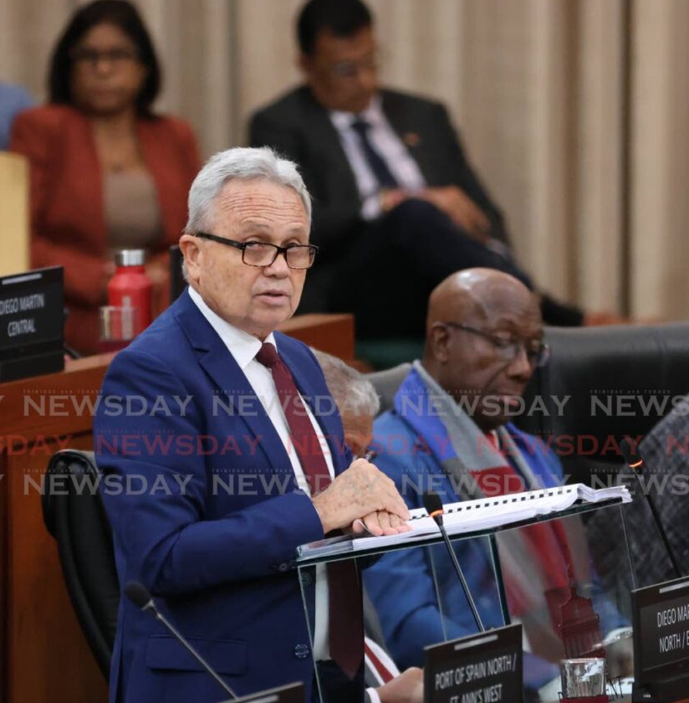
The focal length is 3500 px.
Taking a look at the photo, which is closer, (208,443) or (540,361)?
(208,443)

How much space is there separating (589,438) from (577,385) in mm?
124

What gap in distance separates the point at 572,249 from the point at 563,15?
77 cm

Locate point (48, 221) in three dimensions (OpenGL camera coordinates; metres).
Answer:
(-0.76, 0.34, -9.02)

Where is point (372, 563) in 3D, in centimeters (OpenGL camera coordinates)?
(3, -25, -416)

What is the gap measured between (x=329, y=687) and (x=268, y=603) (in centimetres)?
21

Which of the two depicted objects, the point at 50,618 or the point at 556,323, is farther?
the point at 556,323

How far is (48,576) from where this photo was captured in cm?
572

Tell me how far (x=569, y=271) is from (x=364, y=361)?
10.3 feet

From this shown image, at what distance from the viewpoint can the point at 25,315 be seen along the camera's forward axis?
5799 millimetres

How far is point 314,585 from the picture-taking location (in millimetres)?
4084

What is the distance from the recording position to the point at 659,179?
36.6ft

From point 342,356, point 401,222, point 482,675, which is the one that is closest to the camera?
point 482,675

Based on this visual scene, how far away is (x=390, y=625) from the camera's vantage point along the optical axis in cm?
436

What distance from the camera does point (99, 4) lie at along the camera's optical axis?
8964mm

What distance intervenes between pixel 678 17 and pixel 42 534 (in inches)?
231

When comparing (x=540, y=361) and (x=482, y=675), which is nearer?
(x=482, y=675)

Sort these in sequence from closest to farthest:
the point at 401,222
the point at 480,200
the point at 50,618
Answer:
the point at 50,618, the point at 401,222, the point at 480,200

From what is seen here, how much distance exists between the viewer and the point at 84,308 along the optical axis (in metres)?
8.93

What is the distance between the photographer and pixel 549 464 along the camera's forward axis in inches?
246

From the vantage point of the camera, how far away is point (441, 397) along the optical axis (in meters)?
5.85

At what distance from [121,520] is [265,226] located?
0.42 meters

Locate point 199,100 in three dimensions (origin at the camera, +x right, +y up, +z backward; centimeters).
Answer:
(-46, 80, -1107)
